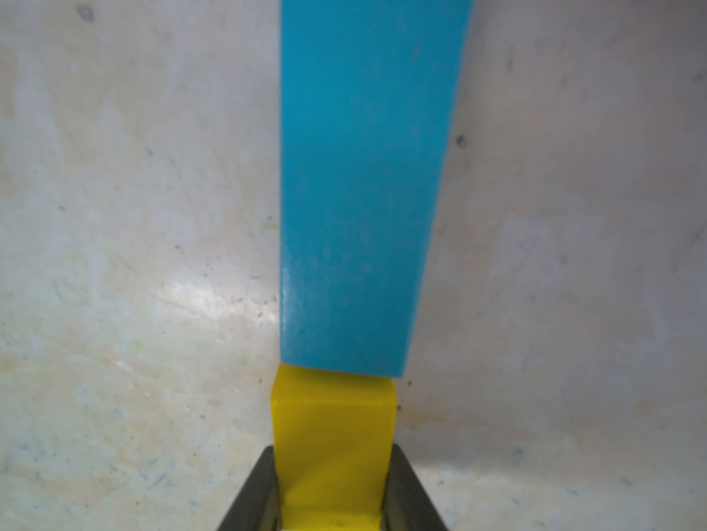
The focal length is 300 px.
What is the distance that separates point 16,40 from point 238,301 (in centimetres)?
6.9

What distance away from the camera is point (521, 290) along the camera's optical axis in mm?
73

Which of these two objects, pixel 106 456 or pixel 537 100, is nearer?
pixel 537 100

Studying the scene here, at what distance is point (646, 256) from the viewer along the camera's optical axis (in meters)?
0.070

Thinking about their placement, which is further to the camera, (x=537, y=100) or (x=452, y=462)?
(x=452, y=462)

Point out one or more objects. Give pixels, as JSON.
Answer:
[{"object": "blue bar", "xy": [366, 184]}]

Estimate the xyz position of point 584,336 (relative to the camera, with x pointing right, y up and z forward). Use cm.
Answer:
(5.7, -1.7, 7.7)

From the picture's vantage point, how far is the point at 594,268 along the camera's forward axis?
7.1 centimetres

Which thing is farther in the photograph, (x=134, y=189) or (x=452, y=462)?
(x=452, y=462)

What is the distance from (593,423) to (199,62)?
0.128 m

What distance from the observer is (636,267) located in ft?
0.232

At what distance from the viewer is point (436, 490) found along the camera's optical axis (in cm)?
9.5

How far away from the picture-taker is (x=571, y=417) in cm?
8.4

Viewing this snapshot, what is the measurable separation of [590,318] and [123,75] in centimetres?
11.7

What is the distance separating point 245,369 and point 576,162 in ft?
0.303

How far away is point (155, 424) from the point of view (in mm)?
93

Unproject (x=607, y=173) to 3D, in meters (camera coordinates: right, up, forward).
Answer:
(0.051, 0.017, 0.065)

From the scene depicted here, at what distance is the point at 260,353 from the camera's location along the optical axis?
0.082m
